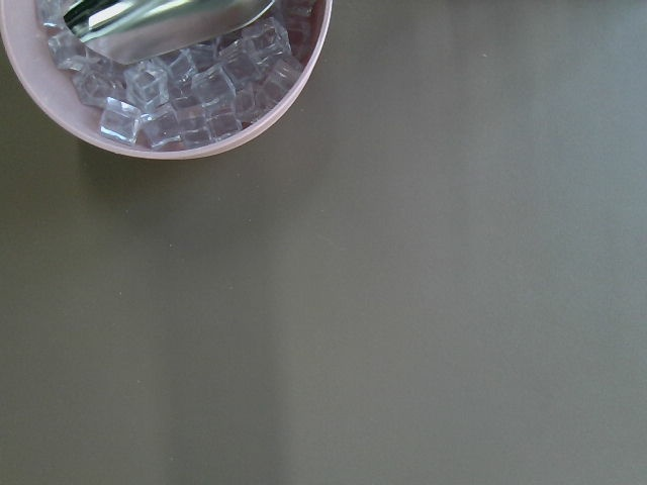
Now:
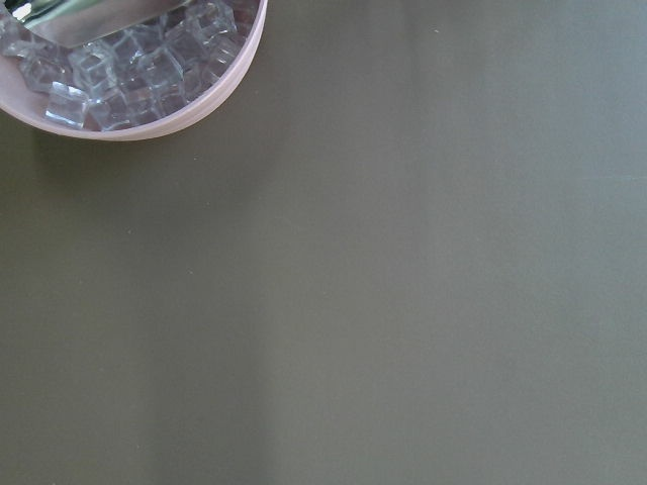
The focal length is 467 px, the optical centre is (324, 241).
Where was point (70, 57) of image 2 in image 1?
[125, 73]
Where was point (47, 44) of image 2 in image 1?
[100, 59]
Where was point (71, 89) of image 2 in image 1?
[124, 105]
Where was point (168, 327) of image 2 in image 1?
[206, 343]
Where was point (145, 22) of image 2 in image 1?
[203, 42]
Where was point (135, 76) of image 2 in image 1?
[189, 94]
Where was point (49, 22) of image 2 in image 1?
[105, 38]
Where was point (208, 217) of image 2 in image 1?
[250, 234]
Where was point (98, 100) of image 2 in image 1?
[150, 116]
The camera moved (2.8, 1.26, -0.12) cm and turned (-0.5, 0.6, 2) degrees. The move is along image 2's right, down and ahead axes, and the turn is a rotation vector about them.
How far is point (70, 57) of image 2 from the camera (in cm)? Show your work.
In image 1: (125, 73)
Lens distortion: small
With the camera's turn undone = (125, 73) rotated by (0.5, -0.6, -2) degrees = (113, 75)
Parallax in x = 113 - 70 = 43 px
Pixels from centre = 113 - 324 = -211 px
Depth = (focal length × move right - pixels from centre × move ahead) / parallax = (467 × 2.8 - (-211) × (-0.12)) / 43 = (1307.6 - 25.32) / 43 = 1282.28 / 43 = 29.8 cm
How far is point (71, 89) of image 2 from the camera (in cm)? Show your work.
In image 1: (124, 105)
Lens distortion: small
With the camera's turn undone = (124, 105) rotated by (0.5, -0.6, -2) degrees = (113, 107)
Parallax in x = 113 - 71 = 42 px
Pixels from centre = 113 - 324 = -211 px
Depth = (focal length × move right - pixels from centre × move ahead) / parallax = (467 × 2.8 - (-211) × (-0.12)) / 42 = (1307.6 - 25.32) / 42 = 1282.28 / 42 = 30.5 cm
